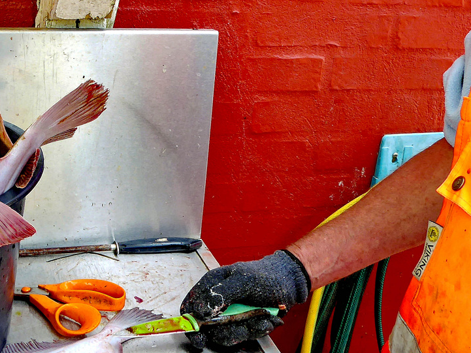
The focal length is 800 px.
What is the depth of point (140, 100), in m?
1.08
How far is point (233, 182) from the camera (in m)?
1.30
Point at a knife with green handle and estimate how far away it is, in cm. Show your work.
Location: (196, 324)
Edges: (130, 331), (278, 308)
Apparent span = √((278 − 130)² + (331 − 308)²) = 150 px
Physical span ≈ 16.7 cm
Depth = focal length × physical span ÷ apparent span = 800 × 16.7 ÷ 150 = 89.1 cm
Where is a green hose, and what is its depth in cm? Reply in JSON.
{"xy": [341, 340], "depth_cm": 129.0}
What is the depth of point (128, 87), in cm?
107.2
